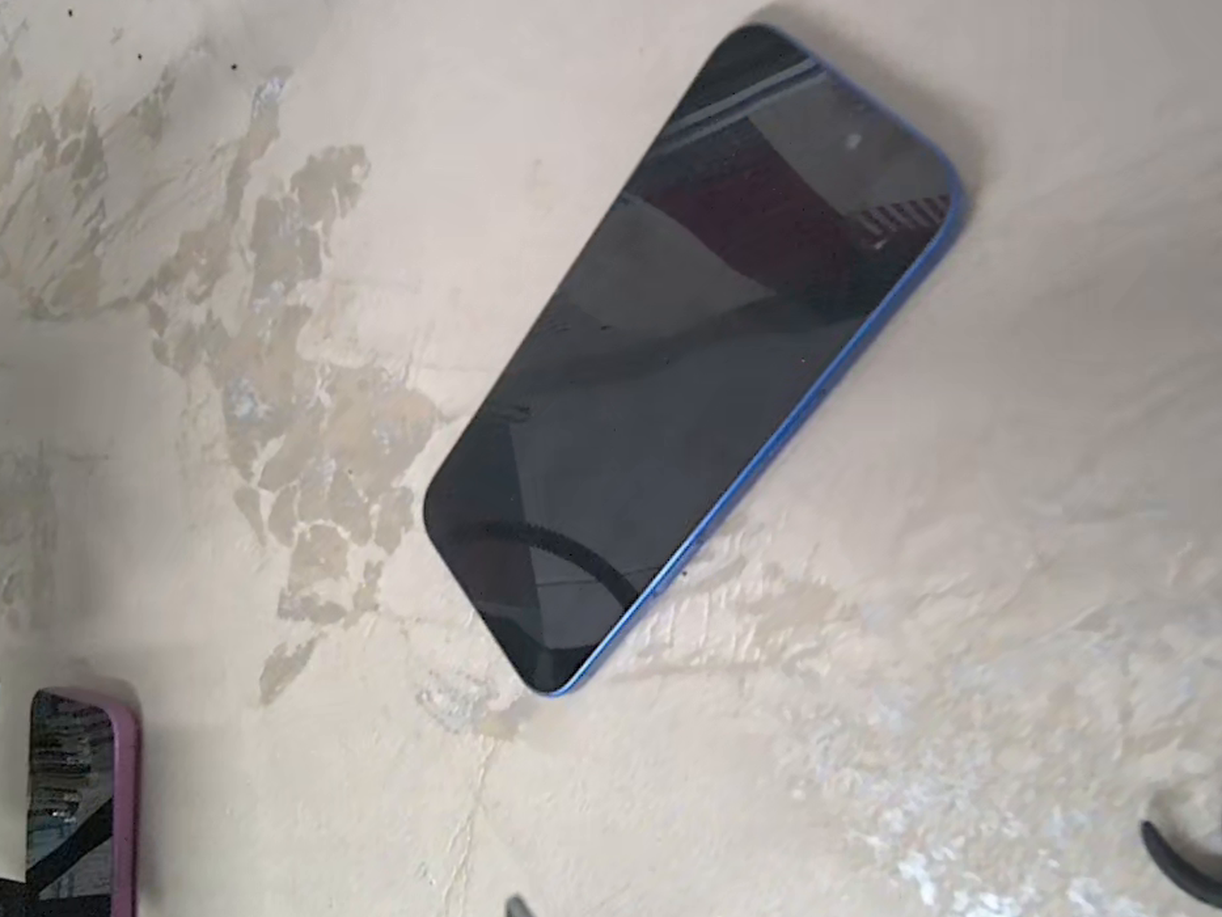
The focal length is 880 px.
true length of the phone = 149 millimetres
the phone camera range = 197 millimetres
